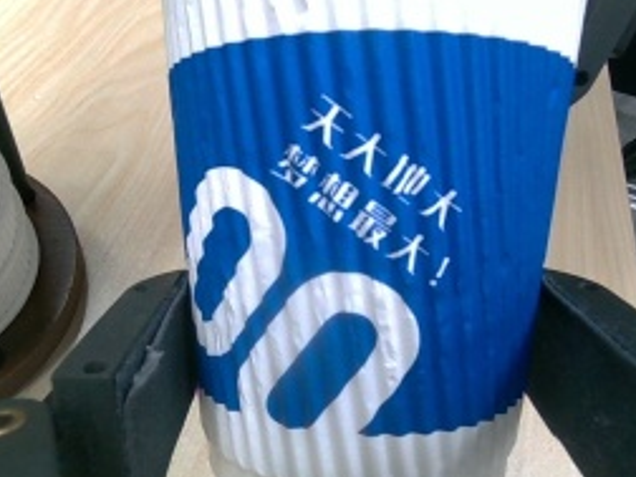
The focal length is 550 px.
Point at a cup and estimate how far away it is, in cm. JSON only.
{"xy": [372, 84], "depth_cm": 5.6}
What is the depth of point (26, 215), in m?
0.176
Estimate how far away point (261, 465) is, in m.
0.074
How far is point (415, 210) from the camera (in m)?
0.060
